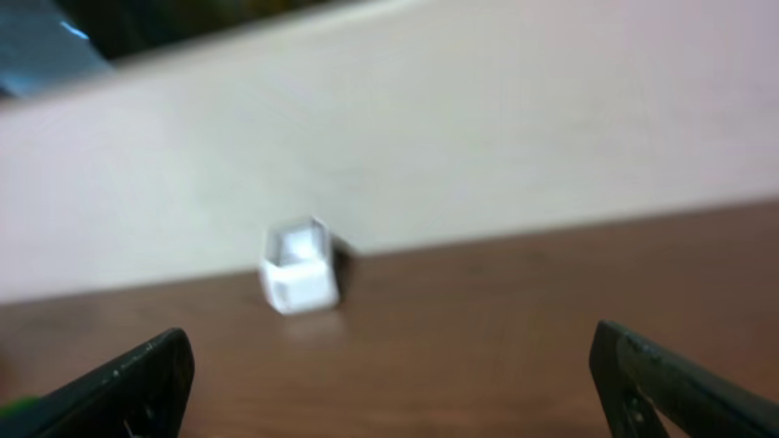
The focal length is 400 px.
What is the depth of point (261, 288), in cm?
61.7
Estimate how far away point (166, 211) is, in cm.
68.1
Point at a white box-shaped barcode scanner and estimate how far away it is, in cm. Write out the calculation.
Position in the image: (296, 265)
Opposite edges: (260, 271), (333, 262)
Span in the image = sqrt((333 - 260)^2 + (271 - 262)^2) = 74 px
Physical span ≈ 9.8 cm
Distance from the camera = focal length * physical span / span in the image = 400 * 9.8 / 74 = 53.0 cm
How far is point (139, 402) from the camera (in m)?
0.074
